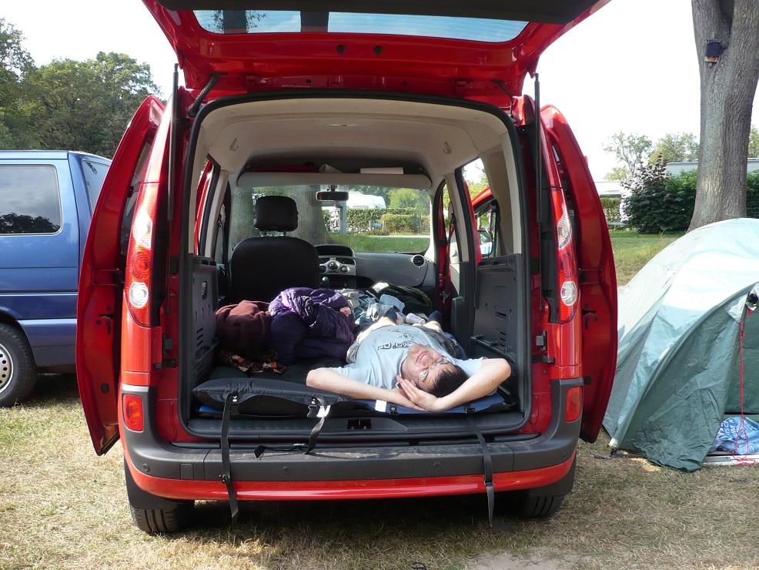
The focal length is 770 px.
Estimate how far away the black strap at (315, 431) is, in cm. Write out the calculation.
Edge pixels: (257, 458), (323, 400)
Real size ≈ 31.2 cm
Size in the image = √((323 - 257)² + (458 - 400)²) = 88 px
Depth = focal length · real size / size in the image = 770 · 31.2 / 88 = 273.0 cm
